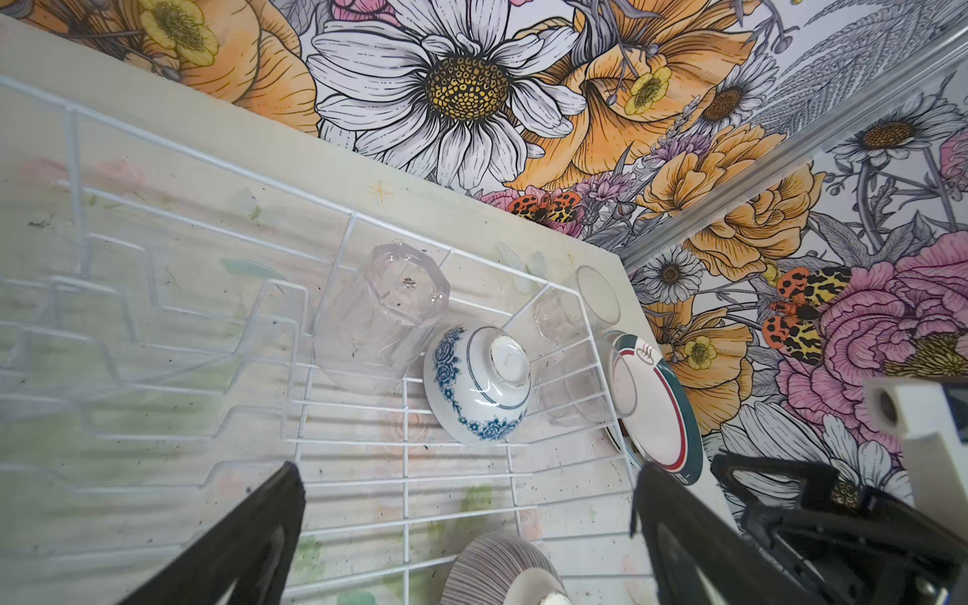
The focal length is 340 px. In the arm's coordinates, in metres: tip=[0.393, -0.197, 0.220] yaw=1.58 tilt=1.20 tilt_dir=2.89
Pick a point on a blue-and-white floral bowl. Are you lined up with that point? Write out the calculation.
Blue-and-white floral bowl: pixel (475, 362)
Where the gripper would land, going straight down: (296, 540)
Gap right in the image: about 0.096 m
Gap up in the image: about 0.118 m
Image right, in the arm's axes = (cos(yaw), sin(yaw)) = (cos(1.58), sin(1.58)) = (-0.009, 1.000)
Image up, in the arm's axes = (-sin(yaw), cos(yaw)) = (-1.000, -0.009)
Move = gap right * image right + gap up * image up = 0.096 * (-0.009, 1.000) + 0.118 * (-1.000, -0.009) = (-0.119, 0.095) m
New position = tip + move = (0.393, -0.197) + (-0.119, 0.095) = (0.274, -0.102) m
Length of the move = sqrt((-0.119)^2 + 0.095^2) = 0.152 m
Lined up (within 0.02 m)? 0.152 >= 0.02, so no
